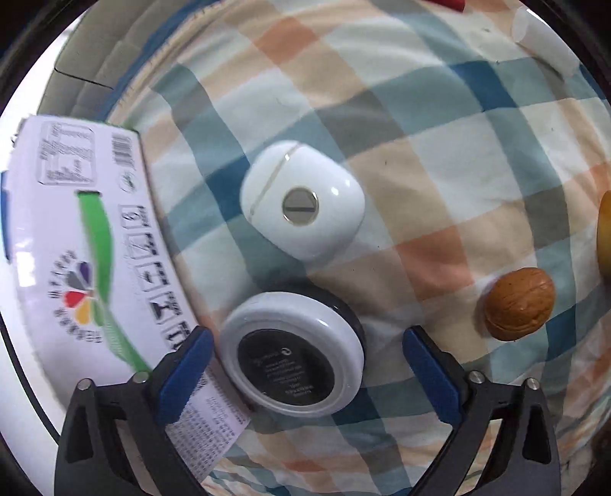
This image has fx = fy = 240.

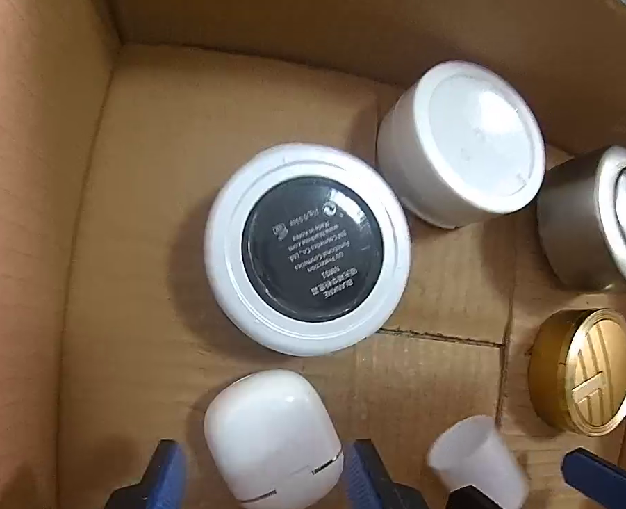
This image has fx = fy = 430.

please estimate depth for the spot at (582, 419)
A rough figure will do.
16 cm.
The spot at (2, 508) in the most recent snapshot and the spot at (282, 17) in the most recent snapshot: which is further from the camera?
The spot at (282, 17) in the most recent snapshot.
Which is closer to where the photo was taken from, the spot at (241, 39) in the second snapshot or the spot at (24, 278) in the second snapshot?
The spot at (24, 278) in the second snapshot.
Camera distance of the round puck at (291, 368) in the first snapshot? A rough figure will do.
10 cm.
